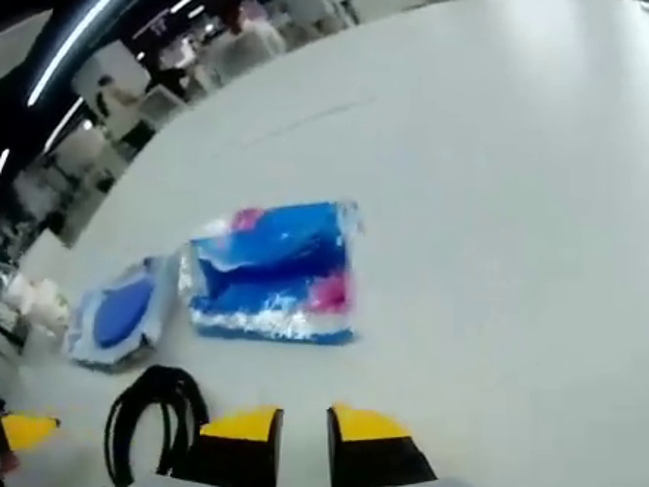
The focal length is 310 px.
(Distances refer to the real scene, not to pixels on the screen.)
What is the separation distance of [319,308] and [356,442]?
0.326 ft

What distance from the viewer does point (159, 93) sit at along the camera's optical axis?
2.283m

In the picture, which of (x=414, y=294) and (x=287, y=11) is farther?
(x=287, y=11)

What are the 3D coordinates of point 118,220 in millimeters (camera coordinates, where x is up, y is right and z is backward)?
(49, -394, -502)

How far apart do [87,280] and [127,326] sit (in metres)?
0.262

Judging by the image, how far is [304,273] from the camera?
188 millimetres

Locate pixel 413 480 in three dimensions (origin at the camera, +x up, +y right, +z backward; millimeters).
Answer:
(-58, 24, -59)

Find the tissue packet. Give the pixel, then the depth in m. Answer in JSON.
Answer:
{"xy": [278, 267], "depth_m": 0.191}

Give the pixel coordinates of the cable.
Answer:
(147, 429)

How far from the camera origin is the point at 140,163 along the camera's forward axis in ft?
2.466

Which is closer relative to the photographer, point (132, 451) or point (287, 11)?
point (132, 451)

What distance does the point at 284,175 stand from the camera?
0.996ft

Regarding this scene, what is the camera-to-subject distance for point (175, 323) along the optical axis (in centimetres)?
22.8

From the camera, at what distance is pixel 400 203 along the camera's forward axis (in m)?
0.209

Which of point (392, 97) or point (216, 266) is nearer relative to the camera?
point (216, 266)

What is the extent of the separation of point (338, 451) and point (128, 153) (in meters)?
4.102

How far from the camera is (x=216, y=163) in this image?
417 millimetres

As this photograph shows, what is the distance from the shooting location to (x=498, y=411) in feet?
0.339

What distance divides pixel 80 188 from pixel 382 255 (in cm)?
486.0
